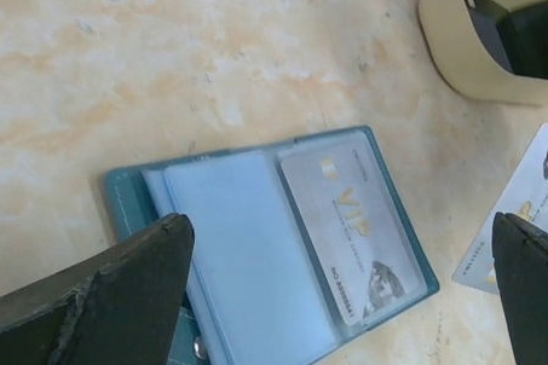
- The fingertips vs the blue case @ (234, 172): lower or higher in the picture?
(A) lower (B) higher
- (A)
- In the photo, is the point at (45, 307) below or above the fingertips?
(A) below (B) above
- (A)
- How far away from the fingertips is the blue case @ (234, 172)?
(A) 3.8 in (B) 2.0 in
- (A)
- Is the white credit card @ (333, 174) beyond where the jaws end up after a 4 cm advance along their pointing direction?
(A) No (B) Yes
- (B)
